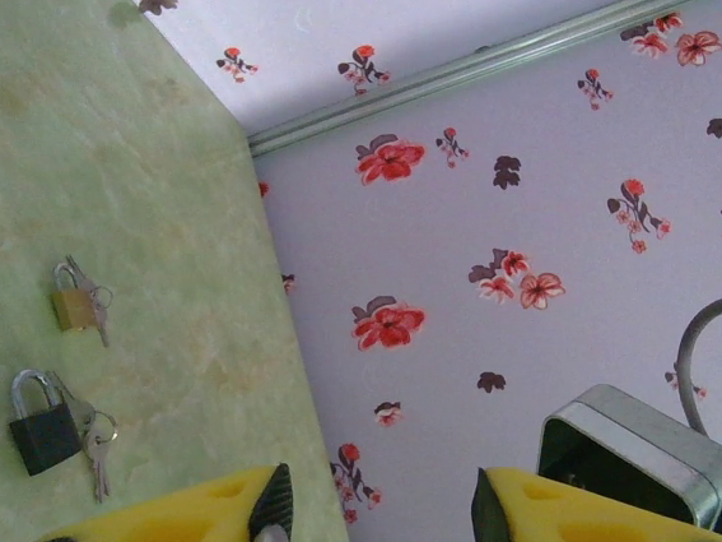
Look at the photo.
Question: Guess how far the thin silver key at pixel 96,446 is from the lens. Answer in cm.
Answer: That's 29.4 cm.

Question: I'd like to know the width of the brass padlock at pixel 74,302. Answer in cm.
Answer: The brass padlock at pixel 74,302: about 2.0 cm.

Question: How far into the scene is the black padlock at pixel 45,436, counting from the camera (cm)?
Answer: Looks like 24.8 cm.

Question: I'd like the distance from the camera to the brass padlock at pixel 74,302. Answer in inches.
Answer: 11.9 in or so.

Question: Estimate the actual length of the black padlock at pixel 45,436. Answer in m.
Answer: Approximately 0.050 m.

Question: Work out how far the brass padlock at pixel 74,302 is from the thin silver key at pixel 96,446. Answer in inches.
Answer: Estimated: 3.4 in.

